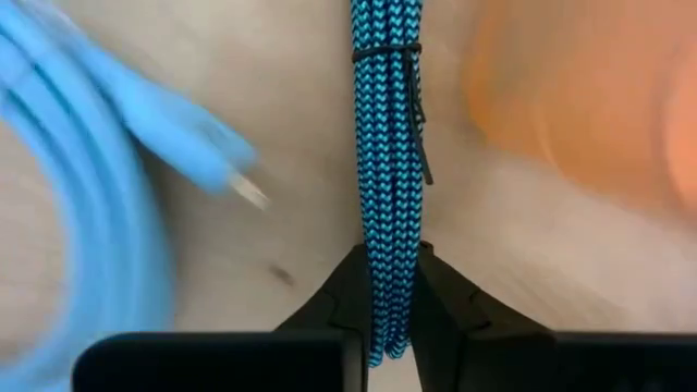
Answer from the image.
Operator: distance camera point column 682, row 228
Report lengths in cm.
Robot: 13.3
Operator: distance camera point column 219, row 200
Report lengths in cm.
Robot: 10.1
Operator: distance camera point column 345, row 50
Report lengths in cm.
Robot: 9.6
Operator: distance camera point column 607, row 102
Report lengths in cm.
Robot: 10.8
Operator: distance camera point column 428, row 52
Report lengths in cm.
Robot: 9.9
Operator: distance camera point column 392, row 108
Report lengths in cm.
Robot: 9.2
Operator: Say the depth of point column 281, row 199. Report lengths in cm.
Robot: 10.4
